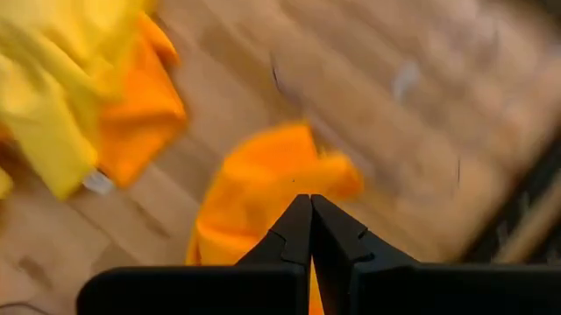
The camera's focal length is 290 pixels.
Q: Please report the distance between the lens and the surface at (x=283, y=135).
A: It's roughly 29.9 cm from the lens.
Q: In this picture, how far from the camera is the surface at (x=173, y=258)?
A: Somewhere near 30.8 cm.
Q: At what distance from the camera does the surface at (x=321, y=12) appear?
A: I'd estimate 32.2 cm.
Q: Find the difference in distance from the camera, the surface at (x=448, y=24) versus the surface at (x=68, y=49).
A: Roughly 6.1 cm.
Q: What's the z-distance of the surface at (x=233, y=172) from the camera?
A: Depth: 26.9 cm.
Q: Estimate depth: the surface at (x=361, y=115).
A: Approximately 31.6 cm.
